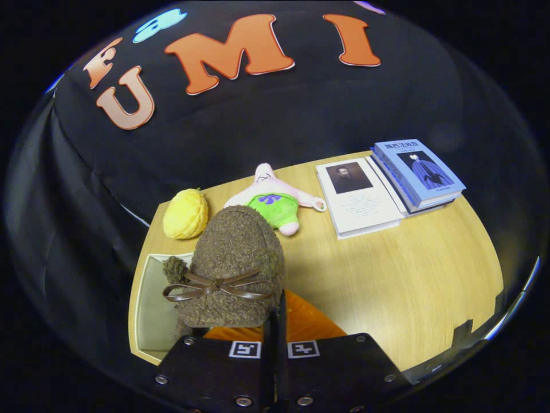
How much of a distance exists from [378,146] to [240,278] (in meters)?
0.546

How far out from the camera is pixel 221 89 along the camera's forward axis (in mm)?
472

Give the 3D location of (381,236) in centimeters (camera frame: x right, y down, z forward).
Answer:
(25.1, 7.7, 38.9)

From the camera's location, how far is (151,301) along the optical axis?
0.269 meters

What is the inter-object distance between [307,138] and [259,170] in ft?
0.798

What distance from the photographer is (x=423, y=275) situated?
28.6cm

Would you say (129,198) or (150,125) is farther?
(129,198)

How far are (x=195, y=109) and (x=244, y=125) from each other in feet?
0.628

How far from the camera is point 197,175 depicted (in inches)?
30.00

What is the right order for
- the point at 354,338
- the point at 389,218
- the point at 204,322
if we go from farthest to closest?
the point at 389,218, the point at 204,322, the point at 354,338

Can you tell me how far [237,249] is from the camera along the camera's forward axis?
134 mm

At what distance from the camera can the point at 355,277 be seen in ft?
1.131

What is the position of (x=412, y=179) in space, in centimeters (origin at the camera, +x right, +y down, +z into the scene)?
(32.1, -7.6, 35.0)

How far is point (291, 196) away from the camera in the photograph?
0.437 m

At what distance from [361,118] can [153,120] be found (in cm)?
76.4

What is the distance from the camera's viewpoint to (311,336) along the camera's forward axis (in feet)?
0.240

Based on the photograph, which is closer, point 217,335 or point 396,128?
point 217,335

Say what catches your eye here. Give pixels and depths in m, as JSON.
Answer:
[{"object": "brown fuzzy shoe", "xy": [236, 252], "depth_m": 0.132}, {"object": "storage box", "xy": [147, 298], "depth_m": 0.263}, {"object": "yellow plush", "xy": [185, 213], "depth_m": 0.482}, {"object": "white book", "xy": [359, 198], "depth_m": 0.444}, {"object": "wooden table", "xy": [419, 275], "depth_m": 0.289}]
